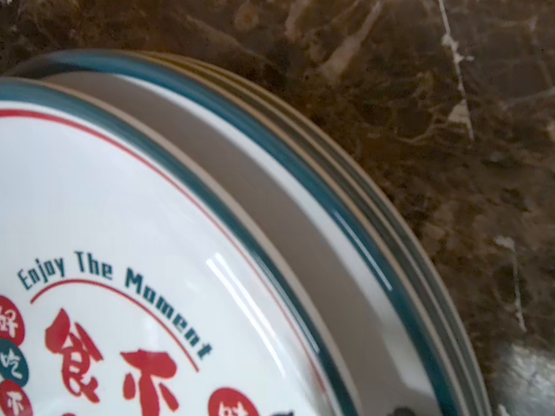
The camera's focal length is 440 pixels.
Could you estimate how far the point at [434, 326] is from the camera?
It's 8.8 centimetres away.
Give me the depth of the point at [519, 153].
About 9.6 centimetres from the camera.
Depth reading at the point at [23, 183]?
The point at [23, 183] sits about 13.8 centimetres away.
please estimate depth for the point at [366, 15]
Roughly 10.8 centimetres.
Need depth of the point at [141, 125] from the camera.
10.1 centimetres from the camera.
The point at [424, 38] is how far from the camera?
Roughly 10.1 centimetres.
